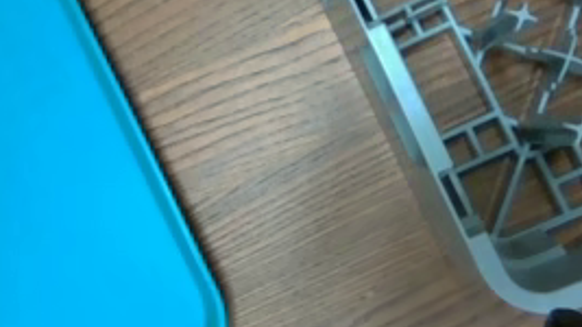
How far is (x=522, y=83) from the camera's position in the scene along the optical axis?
39.5 cm

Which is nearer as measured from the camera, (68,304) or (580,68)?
(580,68)

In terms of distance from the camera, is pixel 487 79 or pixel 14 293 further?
pixel 14 293

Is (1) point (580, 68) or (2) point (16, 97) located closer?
(1) point (580, 68)

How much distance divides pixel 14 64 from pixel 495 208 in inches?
11.52

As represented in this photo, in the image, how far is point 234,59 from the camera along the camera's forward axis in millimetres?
412

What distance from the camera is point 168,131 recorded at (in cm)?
41.8

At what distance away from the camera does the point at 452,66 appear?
397mm

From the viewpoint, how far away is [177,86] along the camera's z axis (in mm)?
415

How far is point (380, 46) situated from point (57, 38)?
0.215m

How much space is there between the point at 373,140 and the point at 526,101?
0.270ft

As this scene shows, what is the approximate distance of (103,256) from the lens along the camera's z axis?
42.2 cm

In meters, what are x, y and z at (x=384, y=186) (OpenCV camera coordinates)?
(0.051, 0.012, 0.410)

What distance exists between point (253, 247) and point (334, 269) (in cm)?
4.7

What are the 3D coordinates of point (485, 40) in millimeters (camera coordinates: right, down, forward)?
(100, -65, 383)

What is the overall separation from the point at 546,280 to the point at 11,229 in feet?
0.974

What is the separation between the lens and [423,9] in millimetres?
389

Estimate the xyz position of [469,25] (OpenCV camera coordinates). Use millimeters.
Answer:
(96, -76, 396)

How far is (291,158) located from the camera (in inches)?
16.27

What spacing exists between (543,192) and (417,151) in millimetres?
113

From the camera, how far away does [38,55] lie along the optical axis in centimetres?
41.9
